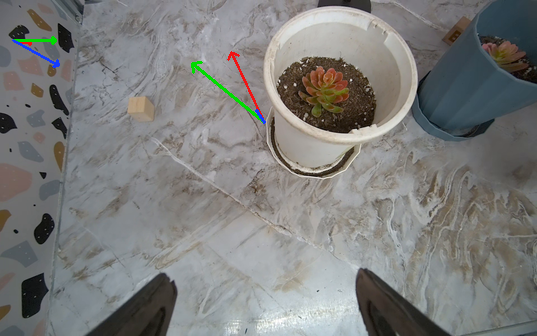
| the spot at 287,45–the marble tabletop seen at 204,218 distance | 26 cm |
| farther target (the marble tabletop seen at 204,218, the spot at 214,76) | The spot at 214,76 |
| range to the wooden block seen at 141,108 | 33 cm |
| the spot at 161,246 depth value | 30 cm |
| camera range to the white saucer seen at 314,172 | 32 cm |
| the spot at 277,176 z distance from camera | 32 cm |
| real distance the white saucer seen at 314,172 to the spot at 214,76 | 26 cm |
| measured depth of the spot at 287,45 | 23 cm |
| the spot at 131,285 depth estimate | 28 cm |
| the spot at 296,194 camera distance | 31 cm |
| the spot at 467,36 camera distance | 24 cm |
